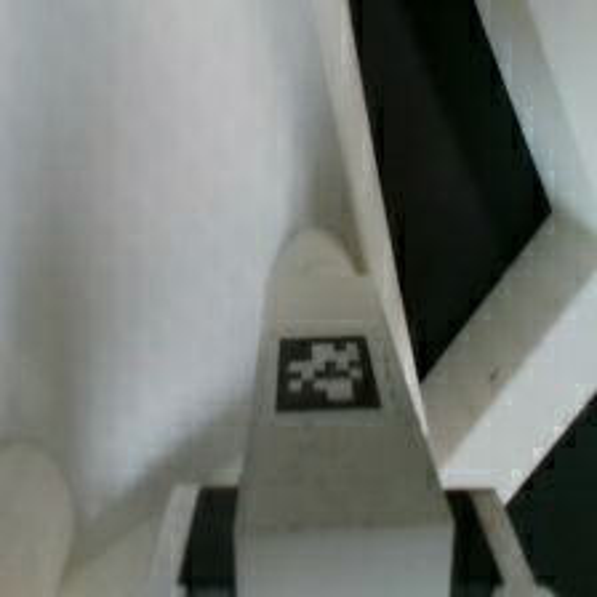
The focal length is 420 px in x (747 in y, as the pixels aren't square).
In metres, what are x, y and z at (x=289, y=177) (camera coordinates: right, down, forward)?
(-0.005, -0.022, 0.141)

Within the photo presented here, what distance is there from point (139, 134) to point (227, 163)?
0.03 metres

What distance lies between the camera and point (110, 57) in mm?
132

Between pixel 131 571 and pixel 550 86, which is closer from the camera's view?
pixel 550 86

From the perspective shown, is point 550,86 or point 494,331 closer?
point 550,86

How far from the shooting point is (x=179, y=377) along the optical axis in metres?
0.15

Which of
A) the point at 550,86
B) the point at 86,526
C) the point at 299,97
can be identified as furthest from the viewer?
the point at 86,526

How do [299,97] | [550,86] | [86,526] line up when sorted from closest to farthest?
1. [550,86]
2. [299,97]
3. [86,526]

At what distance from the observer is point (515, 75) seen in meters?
0.13

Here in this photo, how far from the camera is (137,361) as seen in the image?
0.15m

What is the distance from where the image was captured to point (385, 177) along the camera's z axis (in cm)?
14.4

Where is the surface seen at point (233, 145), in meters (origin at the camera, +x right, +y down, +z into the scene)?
(-0.023, -0.027, 0.138)

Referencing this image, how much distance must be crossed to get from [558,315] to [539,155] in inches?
1.29

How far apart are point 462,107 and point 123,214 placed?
11.5 centimetres

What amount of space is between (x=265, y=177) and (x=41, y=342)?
0.09 m

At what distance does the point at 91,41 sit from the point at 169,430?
0.256 ft

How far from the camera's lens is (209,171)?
13.9cm

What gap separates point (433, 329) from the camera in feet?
0.51

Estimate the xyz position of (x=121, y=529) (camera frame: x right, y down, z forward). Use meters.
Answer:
(-0.069, 0.051, 0.161)

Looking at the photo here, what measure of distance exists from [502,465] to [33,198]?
0.16 m

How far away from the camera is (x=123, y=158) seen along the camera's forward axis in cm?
13.7

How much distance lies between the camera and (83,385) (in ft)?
0.49
